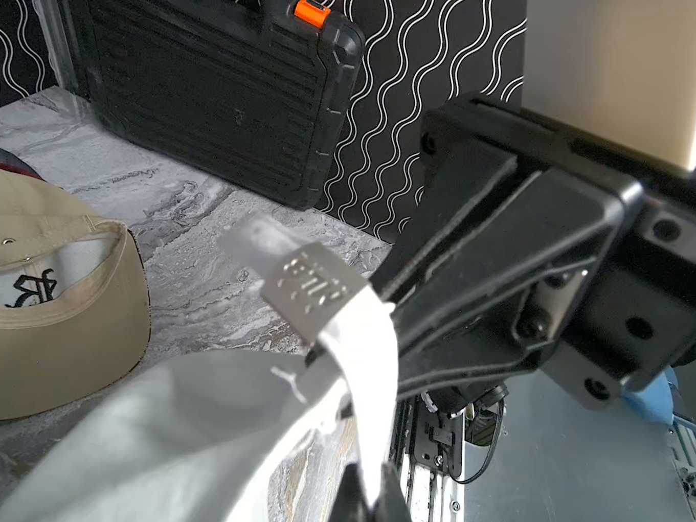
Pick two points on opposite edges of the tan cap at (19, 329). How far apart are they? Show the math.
Real span ≈ 22.5 cm
Edges: (19, 174), (19, 416)
Span in the image = 416 - 174 = 242 px
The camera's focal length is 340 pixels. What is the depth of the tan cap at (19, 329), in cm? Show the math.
Depth = focal length · real span / span in the image = 340 · 22.5 / 242 = 31.6 cm
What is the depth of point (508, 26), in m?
0.436
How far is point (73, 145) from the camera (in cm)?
52.5
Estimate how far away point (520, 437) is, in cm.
51.9
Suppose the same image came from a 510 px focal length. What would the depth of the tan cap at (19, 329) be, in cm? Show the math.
Depth = focal length · real span / span in the image = 510 · 22.5 / 242 = 47.4 cm
